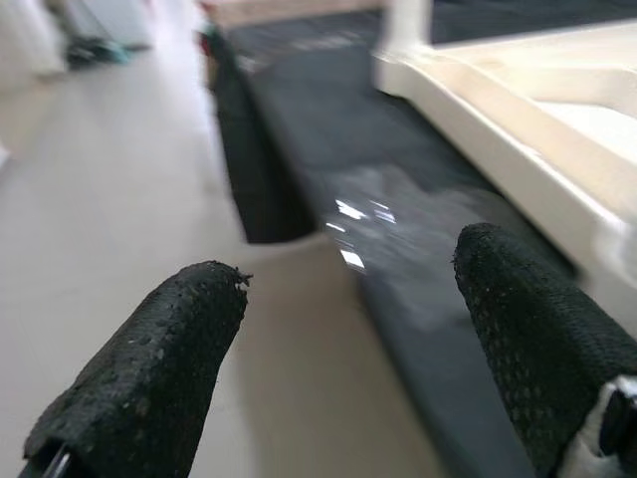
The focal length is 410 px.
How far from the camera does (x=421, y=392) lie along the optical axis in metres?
0.198

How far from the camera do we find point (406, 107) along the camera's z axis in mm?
437

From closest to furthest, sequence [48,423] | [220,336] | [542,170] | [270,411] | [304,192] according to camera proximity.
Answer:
1. [48,423]
2. [220,336]
3. [542,170]
4. [304,192]
5. [270,411]

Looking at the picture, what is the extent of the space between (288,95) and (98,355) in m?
0.468

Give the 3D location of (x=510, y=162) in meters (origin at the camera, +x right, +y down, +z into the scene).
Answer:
(0.127, -0.054, 0.275)

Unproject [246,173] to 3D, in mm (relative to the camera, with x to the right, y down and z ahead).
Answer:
(-180, -158, 944)

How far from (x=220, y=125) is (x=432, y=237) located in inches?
28.22

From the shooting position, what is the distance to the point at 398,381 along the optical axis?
0.695ft

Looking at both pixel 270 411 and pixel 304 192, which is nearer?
pixel 304 192

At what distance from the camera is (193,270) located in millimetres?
87

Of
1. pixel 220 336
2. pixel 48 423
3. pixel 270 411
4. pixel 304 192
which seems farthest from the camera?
pixel 270 411

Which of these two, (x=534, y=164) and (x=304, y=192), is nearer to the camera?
(x=534, y=164)

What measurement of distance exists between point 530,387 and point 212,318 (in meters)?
0.060

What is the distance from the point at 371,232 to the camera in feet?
0.932

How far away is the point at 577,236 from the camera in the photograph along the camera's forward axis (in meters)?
0.220

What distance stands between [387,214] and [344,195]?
0.042 metres

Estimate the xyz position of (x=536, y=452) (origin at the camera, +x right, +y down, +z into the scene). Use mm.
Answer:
(36, 35, 67)

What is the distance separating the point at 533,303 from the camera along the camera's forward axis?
70mm

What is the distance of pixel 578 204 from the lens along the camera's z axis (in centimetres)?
21.8

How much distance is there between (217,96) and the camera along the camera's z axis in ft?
2.737

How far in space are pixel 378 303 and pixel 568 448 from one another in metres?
0.182

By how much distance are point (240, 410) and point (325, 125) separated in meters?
0.711

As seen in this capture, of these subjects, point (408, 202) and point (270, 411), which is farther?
point (270, 411)
